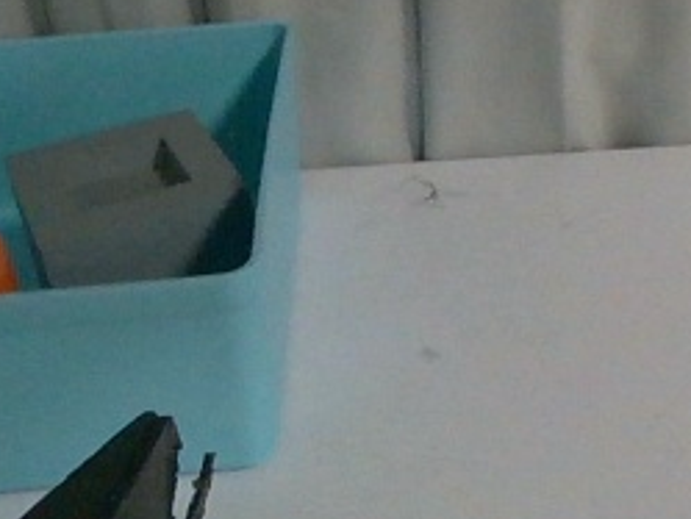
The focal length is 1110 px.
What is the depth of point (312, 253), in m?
0.584
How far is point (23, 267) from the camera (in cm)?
57.0
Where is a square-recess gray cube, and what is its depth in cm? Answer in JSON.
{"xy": [140, 201], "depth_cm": 47.4}
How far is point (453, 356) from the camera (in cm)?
51.1
